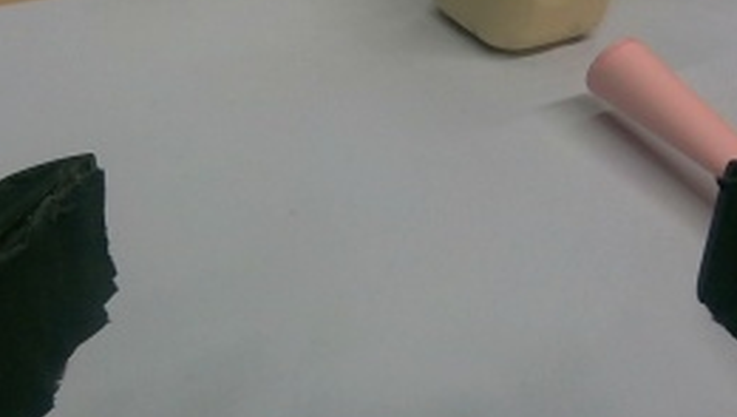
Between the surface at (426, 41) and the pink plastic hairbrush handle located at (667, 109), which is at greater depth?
surface at (426, 41)
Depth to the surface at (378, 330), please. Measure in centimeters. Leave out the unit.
21
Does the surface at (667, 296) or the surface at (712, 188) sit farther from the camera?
surface at (712, 188)
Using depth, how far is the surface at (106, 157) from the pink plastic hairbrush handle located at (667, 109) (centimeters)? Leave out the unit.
24
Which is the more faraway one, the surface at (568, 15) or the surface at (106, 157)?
surface at (568, 15)
